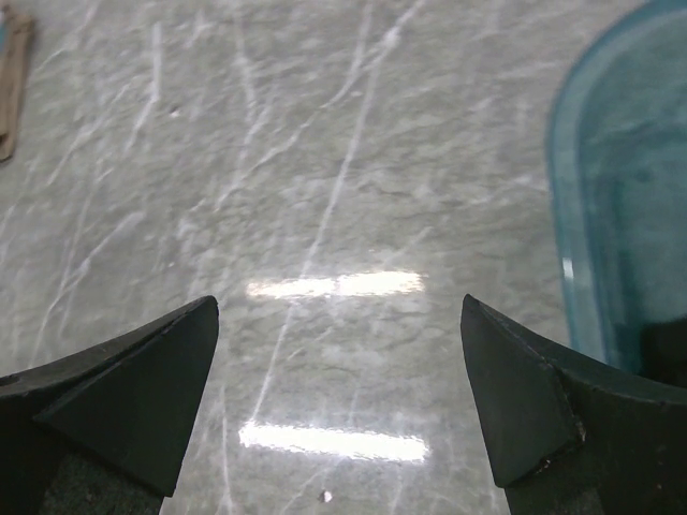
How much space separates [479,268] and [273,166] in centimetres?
19.8

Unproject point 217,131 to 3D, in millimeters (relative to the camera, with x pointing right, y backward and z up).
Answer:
(-130, -405, 120)

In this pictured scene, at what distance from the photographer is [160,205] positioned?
0.417 metres

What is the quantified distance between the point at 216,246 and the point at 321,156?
0.412 ft

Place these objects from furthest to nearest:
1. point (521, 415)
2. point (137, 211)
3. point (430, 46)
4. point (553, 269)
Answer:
point (137, 211) > point (430, 46) > point (553, 269) > point (521, 415)

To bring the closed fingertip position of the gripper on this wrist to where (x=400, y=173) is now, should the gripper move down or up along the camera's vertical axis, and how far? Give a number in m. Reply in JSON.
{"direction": "up", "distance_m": 0.082}

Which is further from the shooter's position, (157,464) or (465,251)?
(465,251)

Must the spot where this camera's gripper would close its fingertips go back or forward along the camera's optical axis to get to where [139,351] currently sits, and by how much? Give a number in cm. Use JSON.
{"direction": "back", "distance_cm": 5.4}

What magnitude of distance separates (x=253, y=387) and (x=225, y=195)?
0.566 ft

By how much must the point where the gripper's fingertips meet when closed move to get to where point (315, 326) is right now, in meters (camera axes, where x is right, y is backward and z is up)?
(-0.024, -0.181, -0.037)

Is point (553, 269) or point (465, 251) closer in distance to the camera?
point (553, 269)

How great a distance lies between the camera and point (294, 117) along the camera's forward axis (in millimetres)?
373

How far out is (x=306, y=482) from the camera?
311mm

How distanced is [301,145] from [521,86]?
18.0cm

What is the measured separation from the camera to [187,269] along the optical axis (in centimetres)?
38.9

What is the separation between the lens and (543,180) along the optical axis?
28.5 centimetres

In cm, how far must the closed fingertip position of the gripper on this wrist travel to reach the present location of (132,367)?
7.2

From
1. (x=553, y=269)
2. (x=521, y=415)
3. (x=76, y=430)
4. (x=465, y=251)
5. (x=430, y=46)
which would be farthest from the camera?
(x=430, y=46)

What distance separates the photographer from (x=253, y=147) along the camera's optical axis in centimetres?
38.5

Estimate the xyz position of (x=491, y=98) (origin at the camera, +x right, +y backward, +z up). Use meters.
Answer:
(0.102, -0.309, 0.116)

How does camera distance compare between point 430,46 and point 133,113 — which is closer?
point 430,46

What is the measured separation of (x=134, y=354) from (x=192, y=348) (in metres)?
0.033

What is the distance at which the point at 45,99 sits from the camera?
20.74 inches

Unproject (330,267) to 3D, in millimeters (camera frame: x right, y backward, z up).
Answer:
(-17, -334, -10)

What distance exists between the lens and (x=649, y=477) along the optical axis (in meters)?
0.057

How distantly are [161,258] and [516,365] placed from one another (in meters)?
0.379

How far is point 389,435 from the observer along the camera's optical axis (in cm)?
29.4
